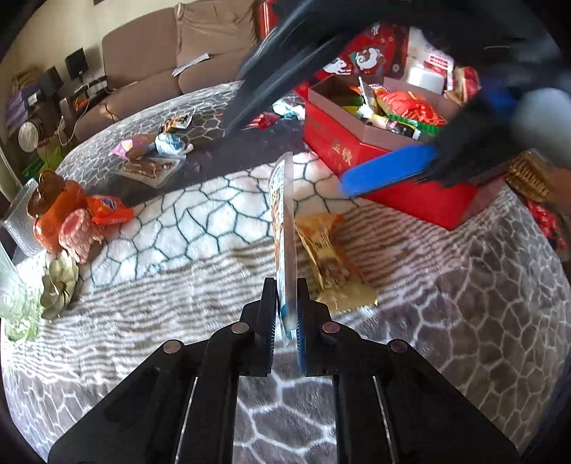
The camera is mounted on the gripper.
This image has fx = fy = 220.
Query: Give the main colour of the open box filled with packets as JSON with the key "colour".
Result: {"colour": "red"}
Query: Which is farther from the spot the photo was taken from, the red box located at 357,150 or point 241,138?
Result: That would be point 241,138.
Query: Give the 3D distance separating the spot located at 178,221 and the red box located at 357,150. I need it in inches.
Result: About 6.4 inches.
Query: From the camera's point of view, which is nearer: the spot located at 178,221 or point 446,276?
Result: I'd say point 446,276.
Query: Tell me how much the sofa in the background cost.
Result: The photo can't show what the sofa cost, so I can't tell.
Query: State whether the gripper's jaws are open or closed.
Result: The gripper's jaws look closed or nearly closed, with a thin, flat item between them.
